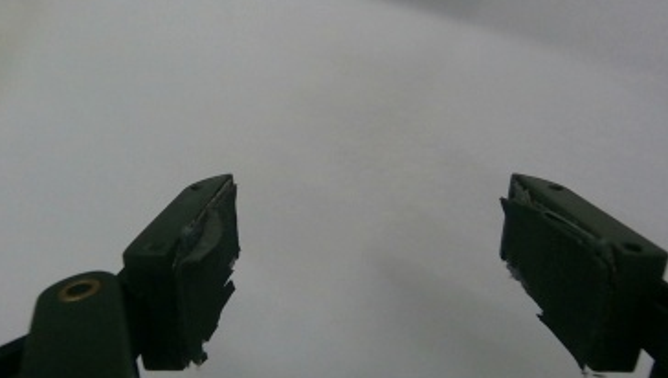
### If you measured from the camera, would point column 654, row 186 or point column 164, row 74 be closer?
point column 654, row 186

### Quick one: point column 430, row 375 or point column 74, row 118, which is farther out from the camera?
point column 74, row 118

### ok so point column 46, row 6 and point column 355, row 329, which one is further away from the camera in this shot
point column 46, row 6

